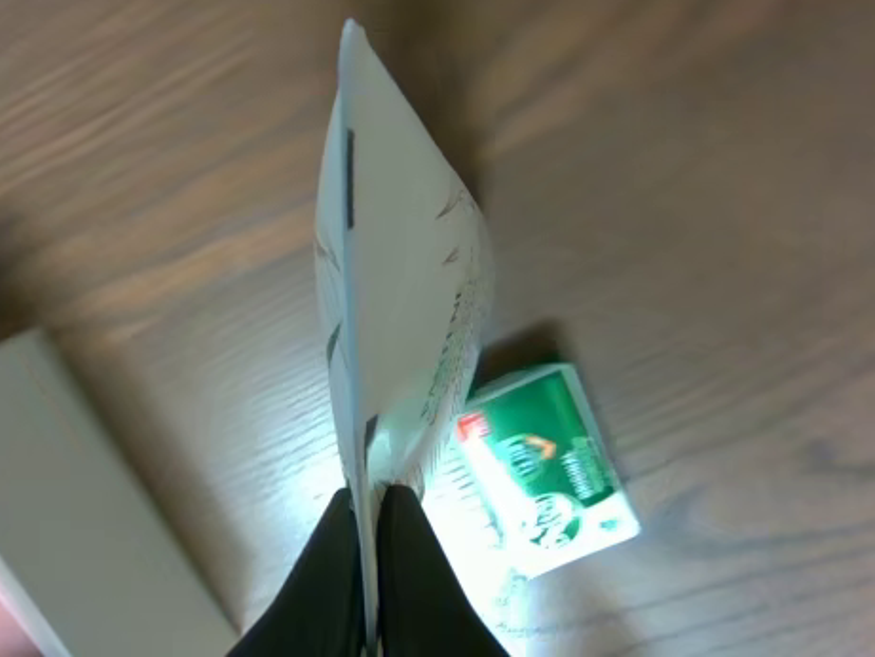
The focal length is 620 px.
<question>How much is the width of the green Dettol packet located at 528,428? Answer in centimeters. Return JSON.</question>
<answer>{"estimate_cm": 5.4}</answer>
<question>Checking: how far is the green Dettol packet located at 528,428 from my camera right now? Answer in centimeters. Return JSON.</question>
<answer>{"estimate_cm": 25.3}</answer>
